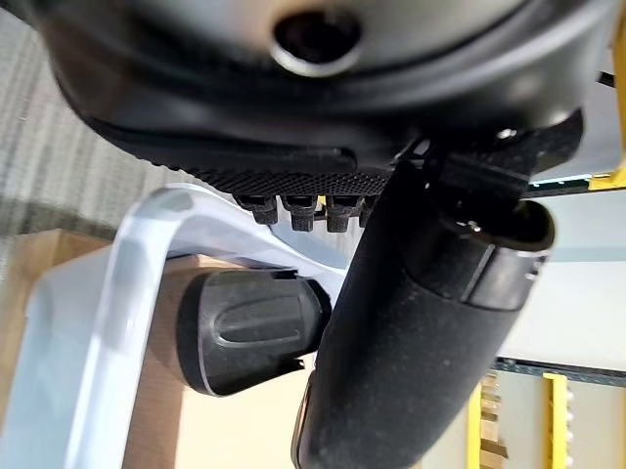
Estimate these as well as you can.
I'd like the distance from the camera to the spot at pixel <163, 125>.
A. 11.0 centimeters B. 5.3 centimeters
B.
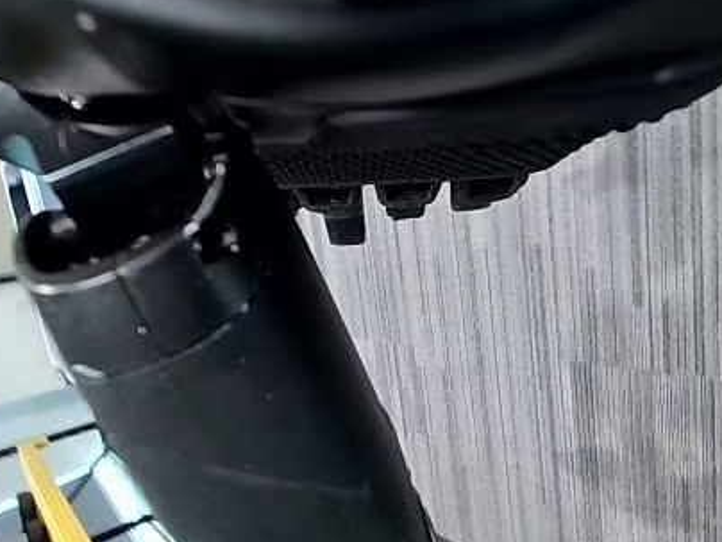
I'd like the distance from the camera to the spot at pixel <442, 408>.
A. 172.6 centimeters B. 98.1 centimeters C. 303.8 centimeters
B.
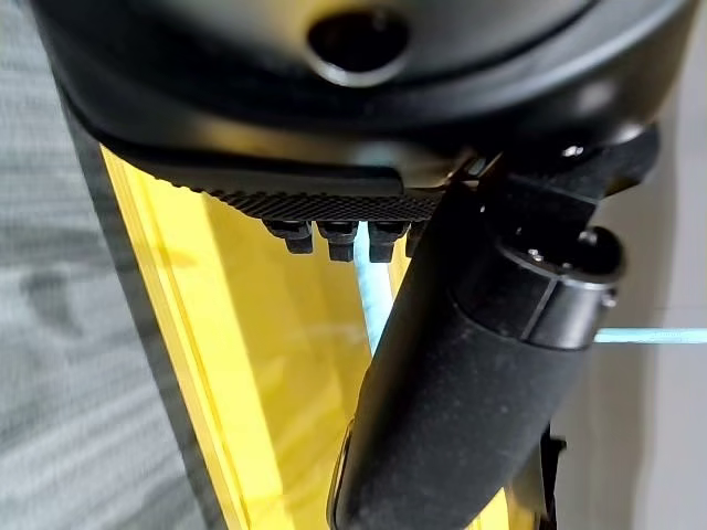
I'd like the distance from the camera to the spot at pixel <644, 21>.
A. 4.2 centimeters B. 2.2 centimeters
A.
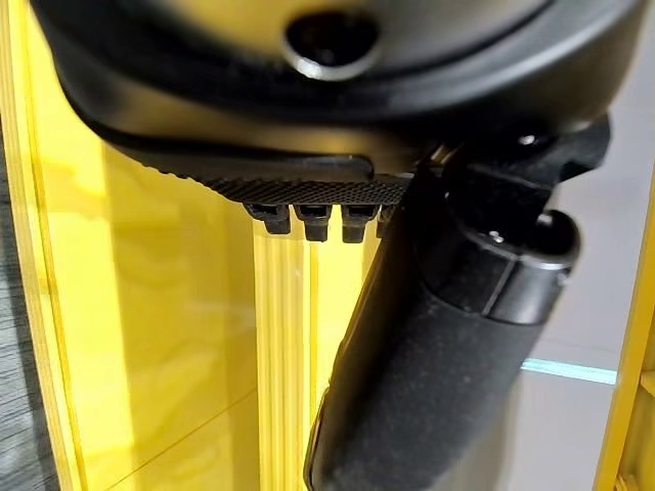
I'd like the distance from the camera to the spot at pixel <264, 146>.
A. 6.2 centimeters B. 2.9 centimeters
A.
